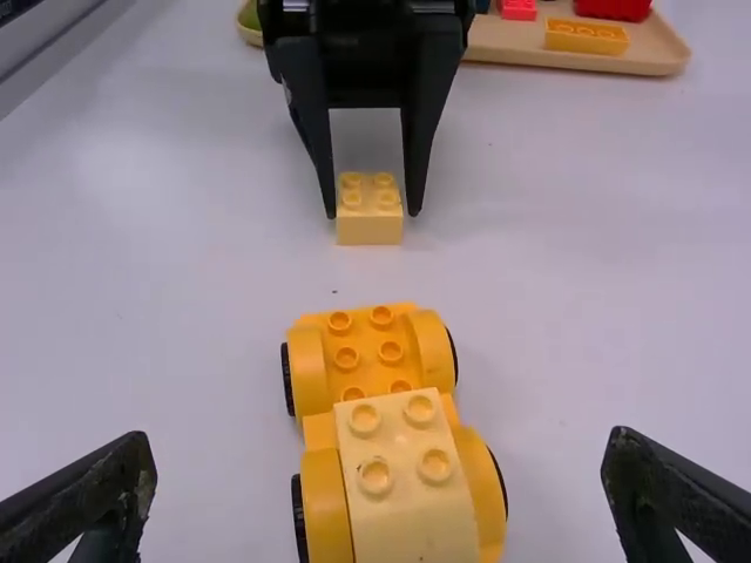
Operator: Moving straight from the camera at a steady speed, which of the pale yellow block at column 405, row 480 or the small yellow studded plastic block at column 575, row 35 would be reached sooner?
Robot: the pale yellow block
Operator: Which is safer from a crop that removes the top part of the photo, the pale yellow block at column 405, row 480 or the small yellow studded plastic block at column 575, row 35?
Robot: the pale yellow block
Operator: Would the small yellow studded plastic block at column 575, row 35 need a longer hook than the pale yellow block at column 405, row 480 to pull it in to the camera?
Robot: yes
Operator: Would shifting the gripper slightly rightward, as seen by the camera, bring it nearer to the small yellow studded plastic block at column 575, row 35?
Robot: yes
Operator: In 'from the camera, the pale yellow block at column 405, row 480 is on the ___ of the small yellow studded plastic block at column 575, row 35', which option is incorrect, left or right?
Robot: right
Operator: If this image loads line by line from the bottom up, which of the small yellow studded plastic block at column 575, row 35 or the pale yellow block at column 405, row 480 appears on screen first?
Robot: the pale yellow block
